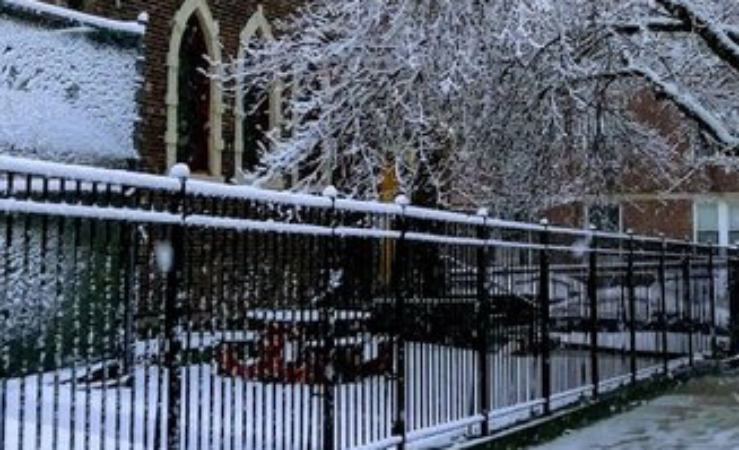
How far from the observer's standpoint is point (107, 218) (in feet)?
18.2

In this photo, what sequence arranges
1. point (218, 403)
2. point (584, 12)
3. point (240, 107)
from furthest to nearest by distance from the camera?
point (240, 107) > point (584, 12) > point (218, 403)

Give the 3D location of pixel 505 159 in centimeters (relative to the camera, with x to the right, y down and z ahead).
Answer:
(198, -96, 1651)

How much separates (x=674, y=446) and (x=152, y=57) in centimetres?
959

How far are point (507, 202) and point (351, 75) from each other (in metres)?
4.50

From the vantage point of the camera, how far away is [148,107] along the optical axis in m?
16.0

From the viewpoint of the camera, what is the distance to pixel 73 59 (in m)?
11.6

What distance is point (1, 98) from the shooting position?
10565mm

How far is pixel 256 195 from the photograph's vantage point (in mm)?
6418

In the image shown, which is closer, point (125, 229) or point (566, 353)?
point (125, 229)

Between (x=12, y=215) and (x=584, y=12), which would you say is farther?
(x=584, y=12)

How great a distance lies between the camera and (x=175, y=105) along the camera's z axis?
1660 cm

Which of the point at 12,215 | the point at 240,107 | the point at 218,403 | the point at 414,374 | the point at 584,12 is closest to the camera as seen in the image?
the point at 12,215

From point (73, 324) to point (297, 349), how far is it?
185 centimetres

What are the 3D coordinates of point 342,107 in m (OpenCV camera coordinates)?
(-0.36, -1.61, 15.61)

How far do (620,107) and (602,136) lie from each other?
3.92 ft

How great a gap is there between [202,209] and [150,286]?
0.56 metres

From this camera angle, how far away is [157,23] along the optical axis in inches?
639

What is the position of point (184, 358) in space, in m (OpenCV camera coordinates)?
(-0.98, 0.71, 6.13)

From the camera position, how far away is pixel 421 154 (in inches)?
667

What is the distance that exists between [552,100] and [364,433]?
338 inches

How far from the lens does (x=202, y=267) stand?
6056 mm

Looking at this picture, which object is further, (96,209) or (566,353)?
(566,353)
